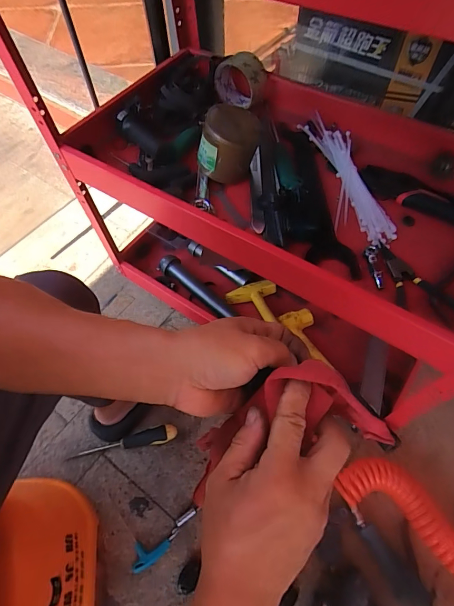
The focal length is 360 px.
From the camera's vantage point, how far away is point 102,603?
592 millimetres

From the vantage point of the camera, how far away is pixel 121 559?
0.625 m

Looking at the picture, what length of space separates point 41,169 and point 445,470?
4.247 feet

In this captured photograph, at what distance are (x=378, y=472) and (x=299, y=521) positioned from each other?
1.636ft

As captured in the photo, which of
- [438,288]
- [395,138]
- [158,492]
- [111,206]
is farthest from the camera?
[111,206]

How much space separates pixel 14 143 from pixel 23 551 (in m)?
1.172

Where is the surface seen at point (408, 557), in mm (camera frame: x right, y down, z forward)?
(300, 422, 602)

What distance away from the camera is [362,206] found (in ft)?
1.763

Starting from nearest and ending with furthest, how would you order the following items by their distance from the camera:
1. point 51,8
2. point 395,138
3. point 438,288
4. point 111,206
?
point 438,288 → point 395,138 → point 111,206 → point 51,8

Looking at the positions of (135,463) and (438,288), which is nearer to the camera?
(438,288)

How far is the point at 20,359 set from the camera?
0.910 feet

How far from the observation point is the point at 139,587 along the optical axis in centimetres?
60.4

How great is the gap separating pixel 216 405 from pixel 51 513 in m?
0.427

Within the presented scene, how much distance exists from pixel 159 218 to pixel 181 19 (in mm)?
413

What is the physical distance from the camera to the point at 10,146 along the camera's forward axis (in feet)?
3.830

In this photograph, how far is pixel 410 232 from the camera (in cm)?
50.9

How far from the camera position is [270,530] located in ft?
0.723

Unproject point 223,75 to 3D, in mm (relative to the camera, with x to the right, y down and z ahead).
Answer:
(-6, -408, 652)

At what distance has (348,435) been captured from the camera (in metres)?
0.704

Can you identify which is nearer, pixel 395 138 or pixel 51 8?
pixel 395 138

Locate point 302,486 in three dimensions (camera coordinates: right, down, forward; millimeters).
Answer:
(48, 116, 232)

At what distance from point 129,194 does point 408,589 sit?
748mm

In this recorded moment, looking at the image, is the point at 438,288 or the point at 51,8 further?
the point at 51,8
